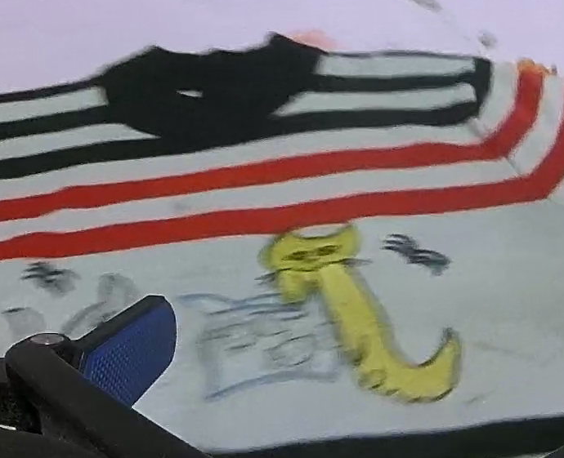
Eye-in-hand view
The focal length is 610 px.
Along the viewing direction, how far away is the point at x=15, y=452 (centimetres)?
6.9
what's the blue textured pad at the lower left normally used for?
it gives the gripper some grip so it can hold things without them slipping.
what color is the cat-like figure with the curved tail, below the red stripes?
it's yellow.
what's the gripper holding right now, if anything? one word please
nothing
